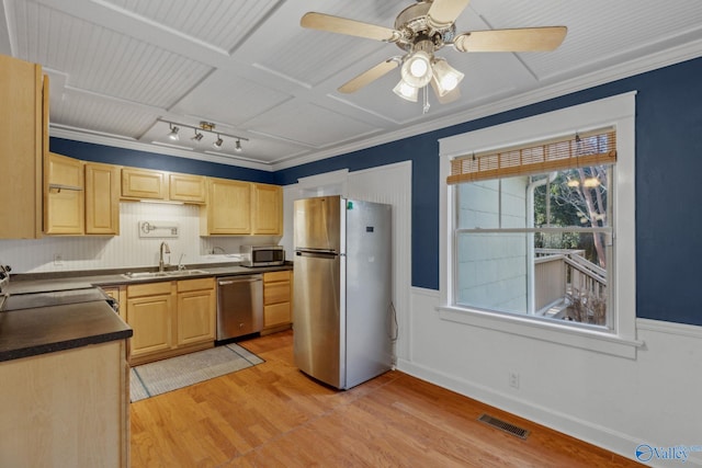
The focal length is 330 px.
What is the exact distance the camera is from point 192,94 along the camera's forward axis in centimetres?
255

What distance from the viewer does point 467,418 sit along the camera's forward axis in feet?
8.26

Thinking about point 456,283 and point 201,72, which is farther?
point 456,283

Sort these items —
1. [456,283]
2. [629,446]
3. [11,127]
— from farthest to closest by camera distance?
[456,283], [629,446], [11,127]

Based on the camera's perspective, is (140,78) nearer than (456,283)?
Yes

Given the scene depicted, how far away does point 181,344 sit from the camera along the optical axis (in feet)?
12.2

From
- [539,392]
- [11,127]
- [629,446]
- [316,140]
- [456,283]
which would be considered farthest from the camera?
[316,140]

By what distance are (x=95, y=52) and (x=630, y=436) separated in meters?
4.08

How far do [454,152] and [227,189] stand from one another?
306 cm

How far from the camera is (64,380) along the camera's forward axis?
1.37 metres

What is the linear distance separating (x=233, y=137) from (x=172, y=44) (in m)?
1.88

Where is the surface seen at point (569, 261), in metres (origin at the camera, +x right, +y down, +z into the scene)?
(1.68, 0.21, 2.51)

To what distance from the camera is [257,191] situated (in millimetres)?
4820

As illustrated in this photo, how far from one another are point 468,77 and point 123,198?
3750 millimetres

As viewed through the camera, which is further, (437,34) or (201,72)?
(201,72)

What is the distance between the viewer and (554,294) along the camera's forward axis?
8.52 ft

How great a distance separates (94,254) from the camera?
12.0 ft

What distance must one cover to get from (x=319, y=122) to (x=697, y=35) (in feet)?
8.56

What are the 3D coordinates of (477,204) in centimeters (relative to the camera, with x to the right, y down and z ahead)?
(117, -27, 301)

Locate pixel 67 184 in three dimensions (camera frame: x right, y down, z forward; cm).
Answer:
(-275, -48, 316)

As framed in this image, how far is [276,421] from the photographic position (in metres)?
2.49

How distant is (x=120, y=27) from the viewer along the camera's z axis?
1.71 m

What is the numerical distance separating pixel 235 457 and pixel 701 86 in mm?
3575
